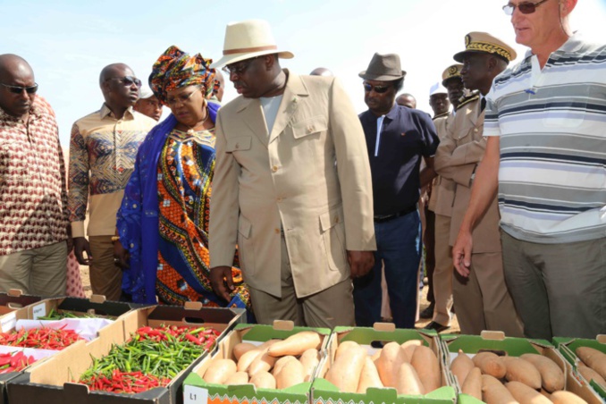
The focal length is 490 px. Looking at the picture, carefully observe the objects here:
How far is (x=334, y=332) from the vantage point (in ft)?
6.15

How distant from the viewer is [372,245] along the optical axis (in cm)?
249

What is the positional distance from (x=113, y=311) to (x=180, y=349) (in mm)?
574

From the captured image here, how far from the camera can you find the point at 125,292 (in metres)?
3.29

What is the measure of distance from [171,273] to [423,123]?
2.16 meters

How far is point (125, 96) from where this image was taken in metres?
4.00

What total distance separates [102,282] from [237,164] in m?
2.02

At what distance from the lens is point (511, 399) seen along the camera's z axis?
1419 millimetres

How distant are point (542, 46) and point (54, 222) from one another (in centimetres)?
324

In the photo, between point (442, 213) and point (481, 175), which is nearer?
point (481, 175)

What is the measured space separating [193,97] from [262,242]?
1.05 metres

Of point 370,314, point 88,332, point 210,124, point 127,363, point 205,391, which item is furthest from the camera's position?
point 370,314

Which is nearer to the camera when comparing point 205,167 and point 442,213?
point 205,167

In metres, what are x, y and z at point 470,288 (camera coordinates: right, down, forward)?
(1.21, 0.62, 3.51)

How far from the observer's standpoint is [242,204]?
8.54ft

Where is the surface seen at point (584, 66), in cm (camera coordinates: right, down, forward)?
(112, -54, 193)

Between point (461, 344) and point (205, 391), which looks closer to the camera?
point (205, 391)

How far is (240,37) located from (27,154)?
72.0 inches

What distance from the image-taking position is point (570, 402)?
4.57 feet

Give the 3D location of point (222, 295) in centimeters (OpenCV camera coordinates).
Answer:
(-45, 52, 270)

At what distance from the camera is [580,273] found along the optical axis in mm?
1947

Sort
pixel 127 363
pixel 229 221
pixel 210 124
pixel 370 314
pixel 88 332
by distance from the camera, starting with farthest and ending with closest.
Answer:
pixel 370 314 > pixel 210 124 > pixel 229 221 > pixel 88 332 > pixel 127 363

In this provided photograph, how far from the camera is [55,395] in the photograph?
1455 millimetres
